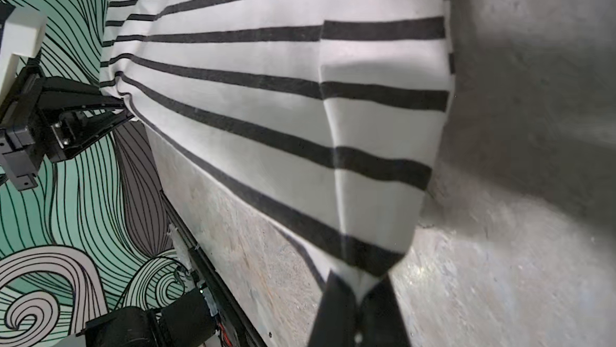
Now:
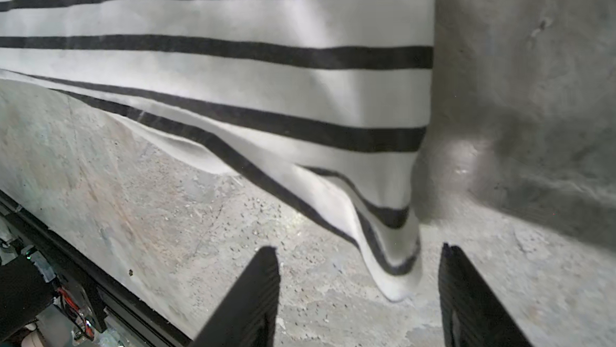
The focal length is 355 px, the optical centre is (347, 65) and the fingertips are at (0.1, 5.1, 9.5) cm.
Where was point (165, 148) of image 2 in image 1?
[283, 242]
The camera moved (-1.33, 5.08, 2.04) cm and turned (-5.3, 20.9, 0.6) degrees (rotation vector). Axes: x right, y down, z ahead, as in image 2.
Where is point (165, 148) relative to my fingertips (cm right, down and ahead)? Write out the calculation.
Match in image 1: (283, 242)
Lens distortion: small, but non-square pixels can throw off triangulation
Estimated depth: about 16.9 cm
Right of the camera: about -8.7 cm
Down from the camera: about 3.7 cm
From the fingertips = (right, down, depth) - fingertips = (-8.7, 3.7, 16.9) - (0.1, 5.1, 9.5) = (-8.8, -1.4, 7.4) cm
Between the fingers? no
